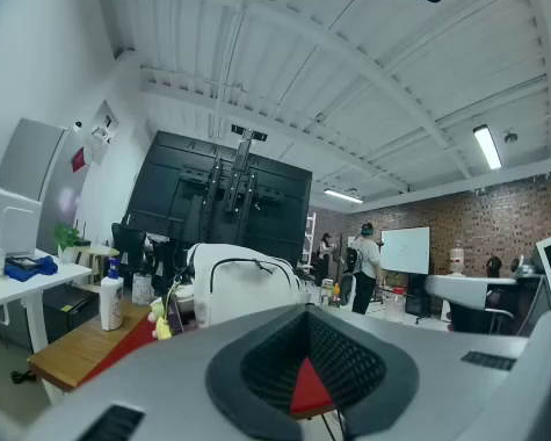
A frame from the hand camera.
Q: Based on this photo, what's the distance between the backpack at 238,276 and the spot at 383,181 in m?
A: About 4.73 m
Q: For this image, determine the depth of the backpack at 238,276. Answer in m.
A: About 0.47 m
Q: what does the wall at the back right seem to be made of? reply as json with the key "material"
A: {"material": "brick"}
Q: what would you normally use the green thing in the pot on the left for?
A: it's a potted plant, normally used for decoration.
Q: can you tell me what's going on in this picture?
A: it's a wide-angle view of a busy workspace with a white bag on a table, the back of a big black screen, and people standing further back.
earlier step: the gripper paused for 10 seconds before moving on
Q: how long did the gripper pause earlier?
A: 10 seconds
